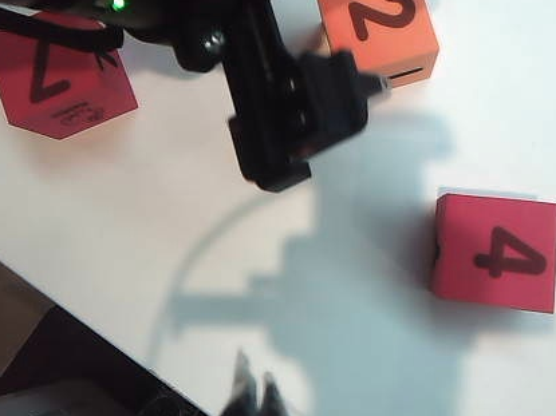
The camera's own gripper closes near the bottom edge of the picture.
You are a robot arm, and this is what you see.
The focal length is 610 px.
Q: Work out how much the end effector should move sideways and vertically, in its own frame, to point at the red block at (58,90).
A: Shift 12.5 centimeters left and 4.9 centimeters down.
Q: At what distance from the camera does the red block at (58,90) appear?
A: Roughly 30.9 centimeters from the viewpoint.
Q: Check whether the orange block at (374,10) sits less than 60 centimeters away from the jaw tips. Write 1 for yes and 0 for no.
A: 1
